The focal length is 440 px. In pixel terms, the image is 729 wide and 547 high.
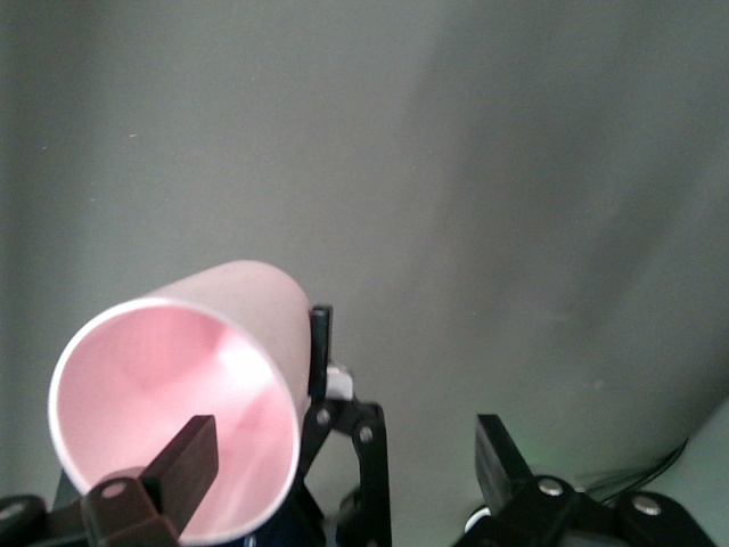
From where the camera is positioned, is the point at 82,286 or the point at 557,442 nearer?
the point at 82,286

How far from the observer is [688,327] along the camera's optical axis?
2.032ft

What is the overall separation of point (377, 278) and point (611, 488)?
1.809ft

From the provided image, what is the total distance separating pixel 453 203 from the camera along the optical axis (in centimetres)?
54.8

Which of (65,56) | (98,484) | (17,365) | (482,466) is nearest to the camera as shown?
(98,484)

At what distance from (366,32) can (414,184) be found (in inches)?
6.85

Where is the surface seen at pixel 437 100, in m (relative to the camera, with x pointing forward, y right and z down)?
(0.498, 0.080, -0.198)

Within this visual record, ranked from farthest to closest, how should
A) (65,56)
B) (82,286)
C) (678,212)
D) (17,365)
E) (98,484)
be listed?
(17,365) → (82,286) → (678,212) → (65,56) → (98,484)

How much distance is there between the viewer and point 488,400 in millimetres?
669

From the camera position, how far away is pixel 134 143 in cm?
51.4

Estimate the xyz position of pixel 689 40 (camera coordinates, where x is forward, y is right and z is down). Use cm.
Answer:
(47.4, 34.9, -25.4)

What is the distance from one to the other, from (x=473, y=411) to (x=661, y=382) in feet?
0.930

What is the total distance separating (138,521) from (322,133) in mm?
468

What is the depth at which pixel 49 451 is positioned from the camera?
71.5 cm

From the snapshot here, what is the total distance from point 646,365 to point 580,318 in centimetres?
13.9

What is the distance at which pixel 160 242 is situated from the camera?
0.566 m

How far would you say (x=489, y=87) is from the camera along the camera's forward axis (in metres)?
0.493

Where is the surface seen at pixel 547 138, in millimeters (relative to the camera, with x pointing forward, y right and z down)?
(515, 211, -161)

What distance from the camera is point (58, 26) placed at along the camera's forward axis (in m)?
0.463

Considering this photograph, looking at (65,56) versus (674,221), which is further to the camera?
(674,221)

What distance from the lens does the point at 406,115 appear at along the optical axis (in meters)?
0.505

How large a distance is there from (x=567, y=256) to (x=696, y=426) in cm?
38.5

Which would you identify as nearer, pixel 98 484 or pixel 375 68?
pixel 98 484
